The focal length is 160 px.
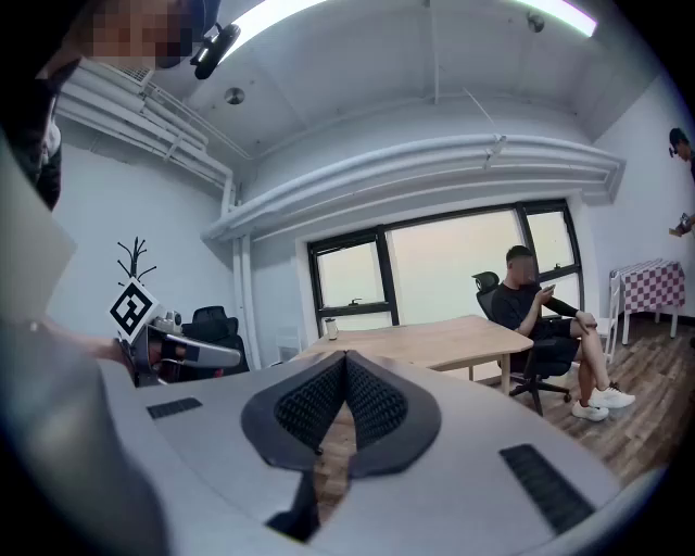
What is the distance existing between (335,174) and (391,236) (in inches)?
37.96

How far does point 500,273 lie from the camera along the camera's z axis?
1.415 m

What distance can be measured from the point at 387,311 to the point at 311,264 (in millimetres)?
1091

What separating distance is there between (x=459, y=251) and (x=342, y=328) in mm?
1605

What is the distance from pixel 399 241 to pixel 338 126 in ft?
5.317

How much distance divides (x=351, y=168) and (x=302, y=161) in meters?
1.035

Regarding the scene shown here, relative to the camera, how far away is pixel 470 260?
60.41 inches

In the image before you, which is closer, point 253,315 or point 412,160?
point 412,160

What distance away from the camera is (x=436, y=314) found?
63.77 inches

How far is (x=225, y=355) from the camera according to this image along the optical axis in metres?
0.180

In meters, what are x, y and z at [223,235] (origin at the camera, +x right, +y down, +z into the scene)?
(-1.629, -0.512, 1.817)

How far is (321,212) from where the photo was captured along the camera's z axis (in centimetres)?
170.9

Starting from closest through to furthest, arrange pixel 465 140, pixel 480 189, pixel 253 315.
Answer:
1. pixel 465 140
2. pixel 480 189
3. pixel 253 315

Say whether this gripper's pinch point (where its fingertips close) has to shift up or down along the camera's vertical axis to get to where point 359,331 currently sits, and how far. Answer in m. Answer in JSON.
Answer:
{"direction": "down", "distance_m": 0.482}

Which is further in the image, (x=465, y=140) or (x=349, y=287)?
(x=349, y=287)

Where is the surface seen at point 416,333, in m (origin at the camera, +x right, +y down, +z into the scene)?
(0.504, 0.441, 1.126)

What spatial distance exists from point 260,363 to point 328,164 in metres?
2.508

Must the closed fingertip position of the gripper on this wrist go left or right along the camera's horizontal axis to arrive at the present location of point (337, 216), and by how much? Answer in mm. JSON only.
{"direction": "left", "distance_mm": 110}

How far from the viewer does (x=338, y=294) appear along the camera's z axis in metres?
2.003

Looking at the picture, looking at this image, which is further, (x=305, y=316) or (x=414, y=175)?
(x=305, y=316)

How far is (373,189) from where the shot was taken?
143.8cm

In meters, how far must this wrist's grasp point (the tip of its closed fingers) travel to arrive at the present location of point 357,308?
1.803

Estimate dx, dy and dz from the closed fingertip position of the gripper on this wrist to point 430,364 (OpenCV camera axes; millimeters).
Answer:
(393, 369, 561)

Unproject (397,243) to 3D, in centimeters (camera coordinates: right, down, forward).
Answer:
(56.3, -34.5, 179.8)

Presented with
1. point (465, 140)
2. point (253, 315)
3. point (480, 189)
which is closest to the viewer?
point (465, 140)

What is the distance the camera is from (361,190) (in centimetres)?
142.2

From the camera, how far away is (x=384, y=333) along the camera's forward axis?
1.277 metres
